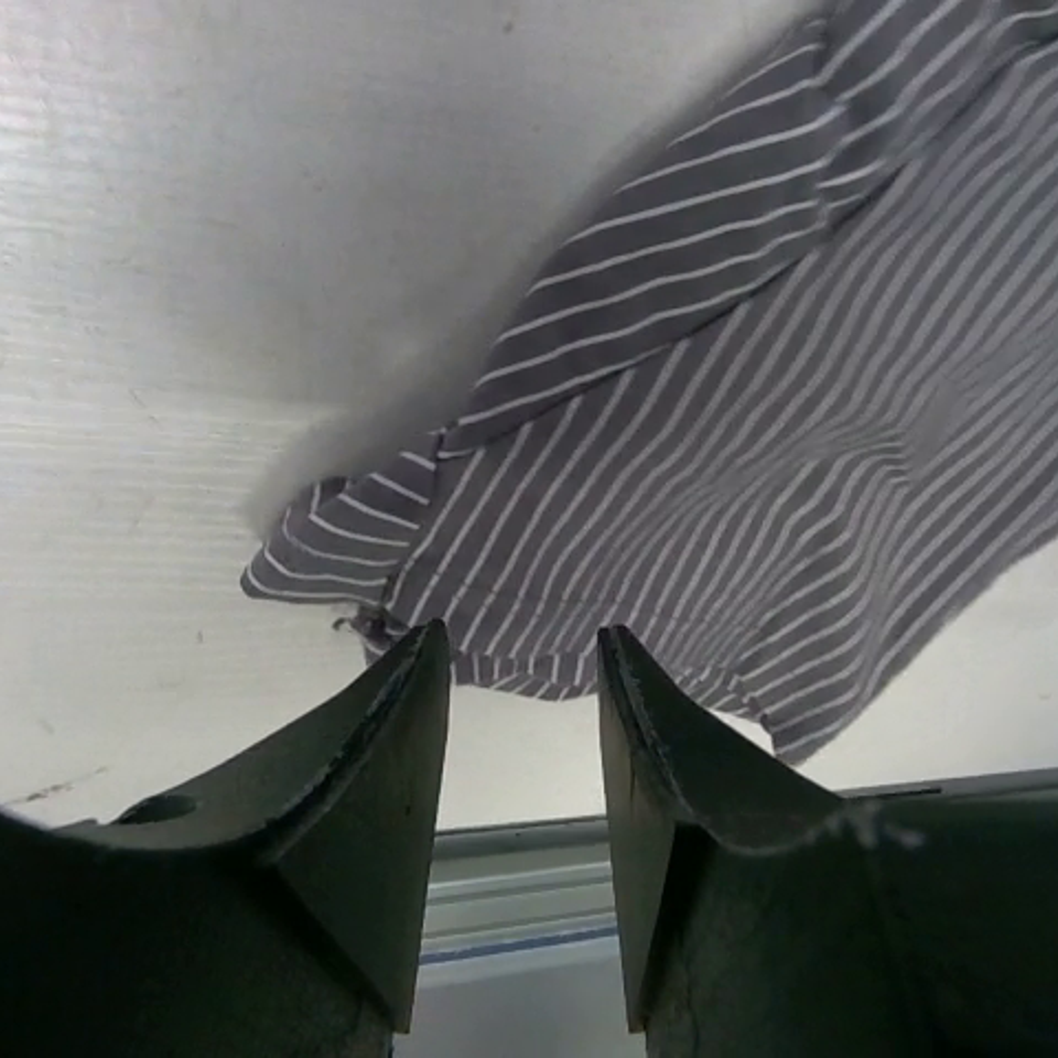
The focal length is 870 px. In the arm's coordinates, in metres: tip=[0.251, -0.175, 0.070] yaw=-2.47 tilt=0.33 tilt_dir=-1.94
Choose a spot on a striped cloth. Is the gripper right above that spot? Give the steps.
Striped cloth: pixel (904, 307)
Where the gripper would land: (471, 473)
Error right in the picture: about 0.097 m
Error up in the picture: about 0.025 m
Picture right, in the arm's axes = (cos(yaw), sin(yaw)) = (cos(-2.47), sin(-2.47)) = (-0.783, -0.622)
Picture up, in the arm's axes = (-sin(yaw), cos(yaw)) = (0.622, -0.783)
Move = error right * picture right + error up * picture up = 0.097 * (-0.783, -0.622) + 0.025 * (0.622, -0.783) = (-0.060, -0.080) m
Target = tip + move = (0.251, -0.175) + (-0.060, -0.080) = (0.191, -0.255) m
Distance to move = sqrt((-0.060)^2 + (-0.080)^2) = 0.100 m
Lined up (within 0.02 m)? 0.100 >= 0.02, so no
